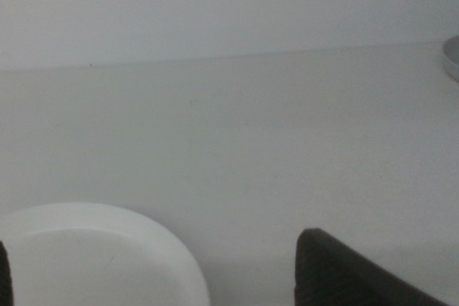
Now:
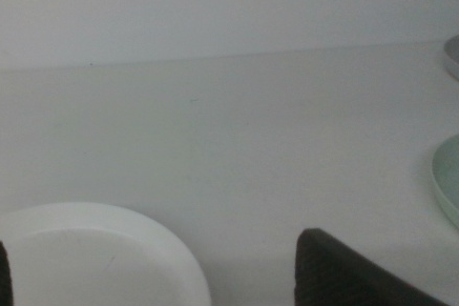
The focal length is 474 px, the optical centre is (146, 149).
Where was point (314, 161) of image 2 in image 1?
[314, 161]
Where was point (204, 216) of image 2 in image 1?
[203, 216]
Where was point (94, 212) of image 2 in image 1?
[93, 213]
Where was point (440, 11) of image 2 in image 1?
[439, 11]
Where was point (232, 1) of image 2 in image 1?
[232, 2]
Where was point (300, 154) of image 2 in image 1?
[300, 154]
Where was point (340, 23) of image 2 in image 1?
[340, 24]
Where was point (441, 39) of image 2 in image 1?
[441, 40]
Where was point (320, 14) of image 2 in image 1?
[320, 15]
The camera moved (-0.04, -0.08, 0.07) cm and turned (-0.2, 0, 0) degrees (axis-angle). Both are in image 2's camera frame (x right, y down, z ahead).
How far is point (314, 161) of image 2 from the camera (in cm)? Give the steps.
Same point in image 1: (314, 161)
Lens distortion: small
Without the rotation = (314, 161) rotated by (0.2, 0, 0) degrees = (314, 159)
Shift in y = 159 − 161 = -2 px, too small to triangulate
Depth by eye ≈ 40.6 cm
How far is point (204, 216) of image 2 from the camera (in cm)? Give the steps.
Same point in image 1: (203, 216)
Lens distortion: small
Without the rotation = (203, 216) rotated by (0.2, 0, 0) degrees = (203, 214)
Shift in y = 214 − 216 = -2 px, too small to triangulate
Depth by eye ≈ 35.4 cm
